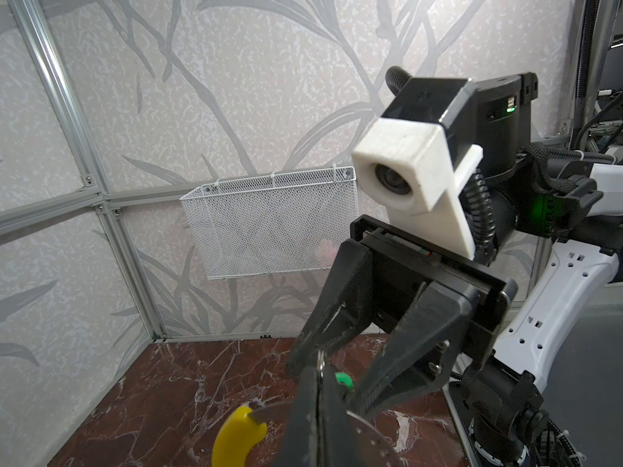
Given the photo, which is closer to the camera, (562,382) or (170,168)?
(562,382)

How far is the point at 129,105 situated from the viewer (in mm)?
584

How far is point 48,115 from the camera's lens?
557mm

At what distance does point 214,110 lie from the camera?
571 mm

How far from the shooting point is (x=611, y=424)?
1.285 ft

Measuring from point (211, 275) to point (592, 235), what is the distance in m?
0.643

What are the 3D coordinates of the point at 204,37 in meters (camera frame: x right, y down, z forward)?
(-0.211, -0.362, 0.524)

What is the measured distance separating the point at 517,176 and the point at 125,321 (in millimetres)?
858

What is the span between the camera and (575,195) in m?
0.196

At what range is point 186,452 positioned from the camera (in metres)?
0.458

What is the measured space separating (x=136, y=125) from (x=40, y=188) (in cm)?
21.2

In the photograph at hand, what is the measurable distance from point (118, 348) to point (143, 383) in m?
0.140

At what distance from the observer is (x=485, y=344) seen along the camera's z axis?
0.138m

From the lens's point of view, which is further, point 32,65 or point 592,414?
point 32,65

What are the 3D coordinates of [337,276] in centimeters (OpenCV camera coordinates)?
(1.6, 2.4, 15.5)

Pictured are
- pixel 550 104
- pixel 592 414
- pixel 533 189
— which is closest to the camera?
pixel 533 189

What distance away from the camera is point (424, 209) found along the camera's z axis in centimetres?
10.4
